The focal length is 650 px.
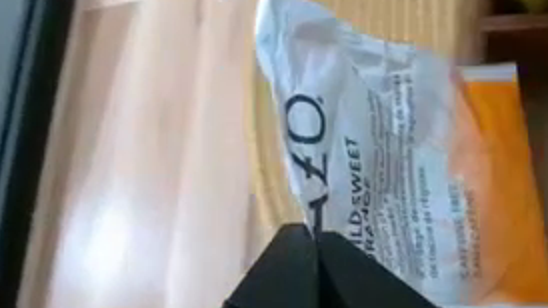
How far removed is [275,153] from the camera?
0.259m

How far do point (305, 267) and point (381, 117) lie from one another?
50 millimetres

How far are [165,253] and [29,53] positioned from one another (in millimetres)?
143

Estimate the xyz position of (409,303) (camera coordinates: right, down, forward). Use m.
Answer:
(0.016, 0.018, 0.078)

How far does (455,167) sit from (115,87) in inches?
8.90

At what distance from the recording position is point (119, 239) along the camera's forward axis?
30.0 centimetres

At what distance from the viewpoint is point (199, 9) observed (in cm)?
30.5

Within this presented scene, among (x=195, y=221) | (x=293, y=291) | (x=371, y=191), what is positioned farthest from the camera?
(x=195, y=221)

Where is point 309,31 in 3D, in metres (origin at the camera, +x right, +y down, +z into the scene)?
(0.007, -0.025, 0.131)

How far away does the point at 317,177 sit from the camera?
0.120 metres

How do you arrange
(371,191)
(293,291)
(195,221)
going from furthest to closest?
(195,221) > (371,191) > (293,291)

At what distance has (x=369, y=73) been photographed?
13.1 cm

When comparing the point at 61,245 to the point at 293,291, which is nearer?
the point at 293,291

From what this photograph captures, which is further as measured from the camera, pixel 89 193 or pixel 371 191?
pixel 89 193

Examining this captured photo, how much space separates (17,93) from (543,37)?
0.270m

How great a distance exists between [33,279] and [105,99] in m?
0.098

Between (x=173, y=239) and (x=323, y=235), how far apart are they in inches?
7.44

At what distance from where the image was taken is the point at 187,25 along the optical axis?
308mm

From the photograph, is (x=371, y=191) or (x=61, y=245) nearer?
(x=371, y=191)

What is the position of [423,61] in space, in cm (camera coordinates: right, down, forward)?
(3.2, -2.0, 13.8)

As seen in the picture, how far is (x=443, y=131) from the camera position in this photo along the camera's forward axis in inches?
5.37

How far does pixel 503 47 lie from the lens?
177 mm

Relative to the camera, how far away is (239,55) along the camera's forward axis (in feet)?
0.934
